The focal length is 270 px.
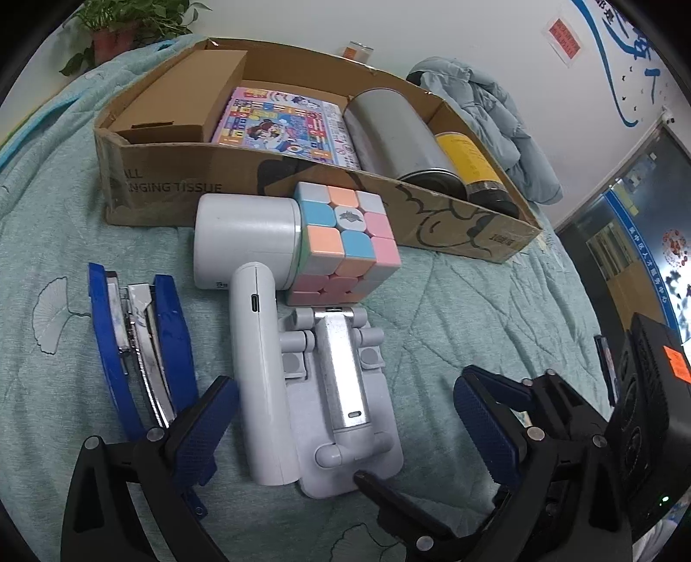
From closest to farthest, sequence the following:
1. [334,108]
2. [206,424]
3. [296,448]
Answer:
[206,424], [296,448], [334,108]

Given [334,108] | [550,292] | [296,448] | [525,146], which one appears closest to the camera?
[296,448]

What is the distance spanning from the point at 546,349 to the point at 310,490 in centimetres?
30.3

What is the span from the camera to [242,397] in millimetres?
118

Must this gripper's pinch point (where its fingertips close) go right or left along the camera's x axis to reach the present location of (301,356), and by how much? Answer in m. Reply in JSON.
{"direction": "left", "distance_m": 0.025}

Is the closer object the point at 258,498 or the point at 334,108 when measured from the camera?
the point at 258,498

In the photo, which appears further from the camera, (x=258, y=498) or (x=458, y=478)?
(x=458, y=478)

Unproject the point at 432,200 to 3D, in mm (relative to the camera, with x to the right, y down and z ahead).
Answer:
(69, -78, 191)

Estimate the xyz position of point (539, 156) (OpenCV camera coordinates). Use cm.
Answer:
(49.4, -36.3, 46.7)

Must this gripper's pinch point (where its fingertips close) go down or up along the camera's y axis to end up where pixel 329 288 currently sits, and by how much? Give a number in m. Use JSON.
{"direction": "up", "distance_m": 0.042}

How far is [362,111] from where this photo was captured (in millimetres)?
231

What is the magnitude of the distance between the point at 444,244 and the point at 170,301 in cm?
24.7

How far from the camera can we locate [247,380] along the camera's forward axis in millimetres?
120

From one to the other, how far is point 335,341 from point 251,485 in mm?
98

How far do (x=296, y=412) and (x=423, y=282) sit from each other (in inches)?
6.35

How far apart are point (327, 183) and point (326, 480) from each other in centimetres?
18.3

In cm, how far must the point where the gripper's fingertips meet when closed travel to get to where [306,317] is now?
4.1

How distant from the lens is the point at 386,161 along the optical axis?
0.20 metres

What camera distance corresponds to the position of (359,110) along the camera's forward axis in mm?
235

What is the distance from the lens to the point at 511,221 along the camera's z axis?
0.23 meters

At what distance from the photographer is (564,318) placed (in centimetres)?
33.8

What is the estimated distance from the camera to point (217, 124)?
0.590ft

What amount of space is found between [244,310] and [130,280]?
0.312 ft

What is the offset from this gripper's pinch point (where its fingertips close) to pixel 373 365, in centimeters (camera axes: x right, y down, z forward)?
(1.9, 0.7, 3.5)

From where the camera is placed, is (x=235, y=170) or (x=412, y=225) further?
(x=412, y=225)

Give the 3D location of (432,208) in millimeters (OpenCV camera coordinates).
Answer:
(71, -75, 201)

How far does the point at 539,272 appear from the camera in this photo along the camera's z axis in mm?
345
